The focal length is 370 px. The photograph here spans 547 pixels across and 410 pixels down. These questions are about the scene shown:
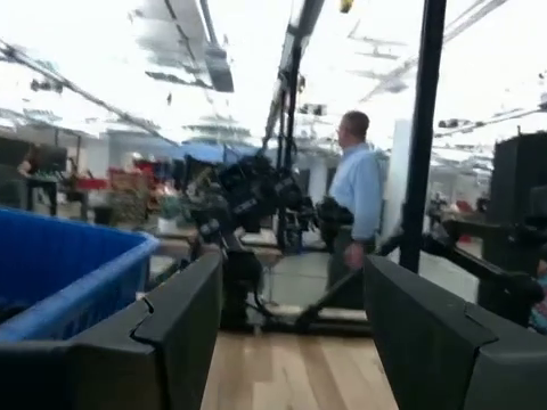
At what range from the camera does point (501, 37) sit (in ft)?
14.456

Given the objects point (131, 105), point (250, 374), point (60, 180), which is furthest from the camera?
point (131, 105)

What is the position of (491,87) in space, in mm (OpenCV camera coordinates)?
(2906, -1572, 4951)

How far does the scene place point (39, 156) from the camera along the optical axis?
506.4 cm

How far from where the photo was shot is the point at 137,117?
19.727ft

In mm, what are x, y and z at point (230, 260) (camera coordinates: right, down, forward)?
(-90, 115, 768)

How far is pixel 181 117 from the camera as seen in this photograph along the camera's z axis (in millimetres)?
6082

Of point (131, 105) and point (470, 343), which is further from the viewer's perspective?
point (131, 105)

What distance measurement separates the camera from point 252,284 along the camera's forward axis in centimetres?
77.3

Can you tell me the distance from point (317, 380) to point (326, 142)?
543.7 centimetres

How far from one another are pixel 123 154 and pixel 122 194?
0.908 meters

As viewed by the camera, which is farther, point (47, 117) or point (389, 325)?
point (47, 117)

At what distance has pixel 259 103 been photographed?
6.172m

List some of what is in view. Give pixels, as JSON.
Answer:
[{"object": "person", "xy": [357, 187]}]

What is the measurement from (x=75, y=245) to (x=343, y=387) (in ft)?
1.573

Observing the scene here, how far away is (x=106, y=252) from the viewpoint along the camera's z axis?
58.6 centimetres

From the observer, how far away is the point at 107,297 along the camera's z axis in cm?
39.9

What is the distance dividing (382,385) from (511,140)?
3106 millimetres
